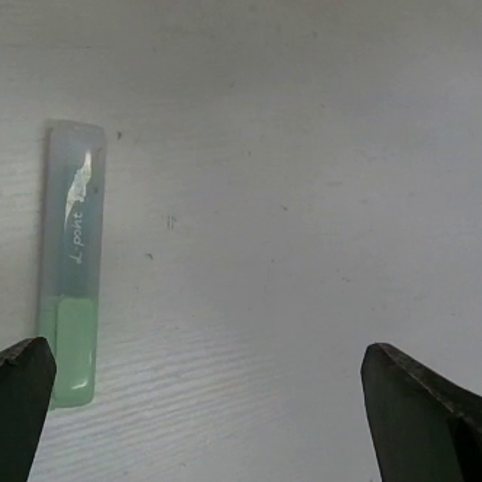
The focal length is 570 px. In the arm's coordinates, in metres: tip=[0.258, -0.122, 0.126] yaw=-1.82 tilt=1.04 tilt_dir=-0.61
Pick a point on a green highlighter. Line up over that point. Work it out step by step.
Green highlighter: pixel (73, 212)
Spot straight below the gripper: (89, 341)
Error right in the picture ≈ -0.008 m
Error up in the picture ≈ 0.053 m
Picture right, in the arm's axes = (cos(yaw), sin(yaw)) = (cos(-1.82), sin(-1.82)) = (-0.247, -0.969)
Picture up, in the arm's axes = (-sin(yaw), cos(yaw)) = (0.969, -0.247)
Move = error right × picture right + error up × picture up = -0.008 × (-0.247, -0.969) + 0.053 × (0.969, -0.247) = (0.053, -0.005) m
Target = tip + move = (0.258, -0.122) + (0.053, -0.005) = (0.311, -0.127) m
Length of the move = √(0.053² + (-0.005)²) = 0.053 m
Lined up already (within 0.02 m)? 0.053 ≥ 0.02, so no
